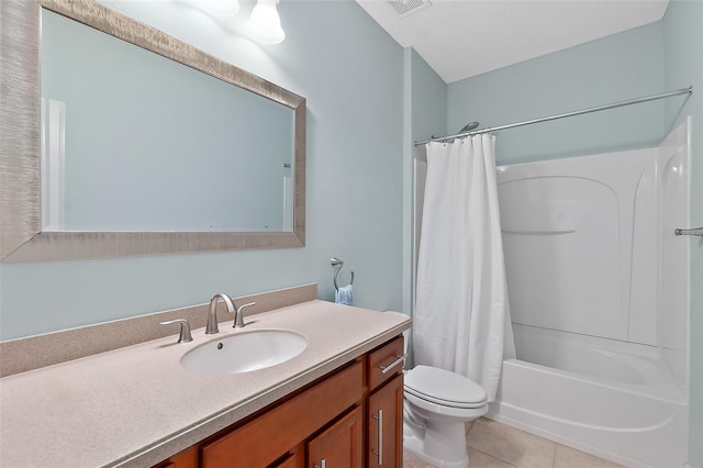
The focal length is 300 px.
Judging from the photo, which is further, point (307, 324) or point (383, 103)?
point (383, 103)

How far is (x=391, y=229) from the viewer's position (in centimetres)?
216

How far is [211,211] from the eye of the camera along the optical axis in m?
1.14

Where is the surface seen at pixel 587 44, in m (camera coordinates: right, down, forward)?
(1.81, -1.46, 2.31)

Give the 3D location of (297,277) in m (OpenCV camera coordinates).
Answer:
(-0.27, 0.21, 1.47)

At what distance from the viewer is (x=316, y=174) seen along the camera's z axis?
156 cm

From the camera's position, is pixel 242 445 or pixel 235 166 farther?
pixel 235 166

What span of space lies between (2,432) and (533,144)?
124 inches

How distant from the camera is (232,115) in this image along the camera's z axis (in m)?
1.22

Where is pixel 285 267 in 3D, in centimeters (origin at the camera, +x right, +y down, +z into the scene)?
(-31, 16, 141)

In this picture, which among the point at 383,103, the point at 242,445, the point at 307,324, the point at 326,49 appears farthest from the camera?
the point at 383,103

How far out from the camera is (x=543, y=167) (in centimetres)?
243

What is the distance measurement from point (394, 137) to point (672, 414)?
7.10 feet

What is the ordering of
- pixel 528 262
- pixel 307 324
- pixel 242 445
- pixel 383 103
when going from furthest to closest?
pixel 528 262
pixel 383 103
pixel 307 324
pixel 242 445

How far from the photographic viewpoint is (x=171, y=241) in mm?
1019

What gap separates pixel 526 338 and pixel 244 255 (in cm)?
235

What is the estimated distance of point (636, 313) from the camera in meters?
2.08

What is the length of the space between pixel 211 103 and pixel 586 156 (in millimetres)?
2591

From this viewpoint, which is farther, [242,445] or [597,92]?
[597,92]

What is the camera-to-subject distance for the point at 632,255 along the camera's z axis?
212 cm

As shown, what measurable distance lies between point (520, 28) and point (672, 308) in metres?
2.01

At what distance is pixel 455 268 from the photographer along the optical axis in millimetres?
2121

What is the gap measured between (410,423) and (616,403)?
3.64 ft
